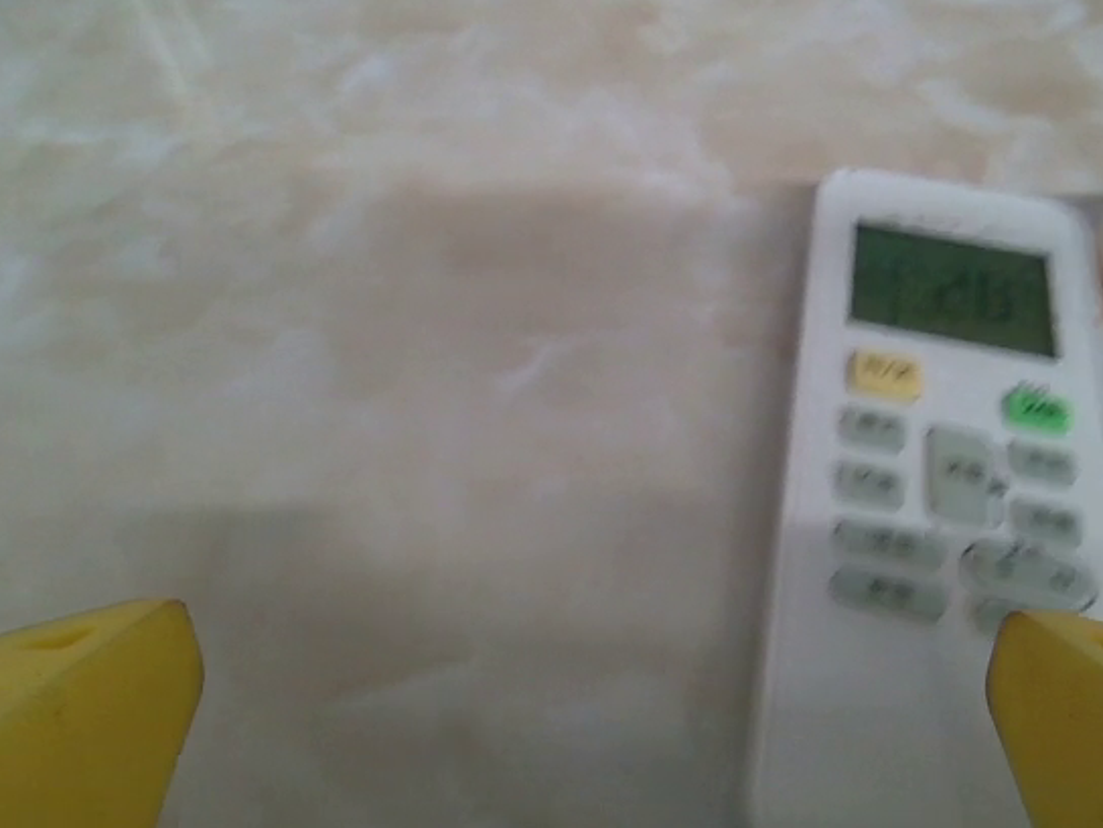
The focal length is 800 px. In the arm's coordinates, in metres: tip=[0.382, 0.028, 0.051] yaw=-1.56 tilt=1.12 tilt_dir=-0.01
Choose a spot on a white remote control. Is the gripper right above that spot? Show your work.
White remote control: pixel (958, 492)
Going straight down, the gripper lands at: (582, 721)
Error right in the image ≈ 0.058 m
Error up in the image ≈ 0.030 m
Image right, in the arm's axes = (cos(yaw), sin(yaw)) = (cos(-1.56), sin(-1.56)) = (0.011, -1.000)
Image up, in the arm's axes = (-sin(yaw), cos(yaw)) = (1.000, 0.011)
Move = error right × image right + error up × image up = 0.058 × (0.011, -1.000) + 0.030 × (1.000, 0.011) = (0.031, -0.058) m
Target = tip + move = (0.382, 0.028) + (0.031, -0.058) = (0.413, -0.030) m
Length of the move = √(0.031² + (-0.058)²) = 0.066 m
Lined up (within 0.02 m)? 0.066 ≥ 0.02, so no
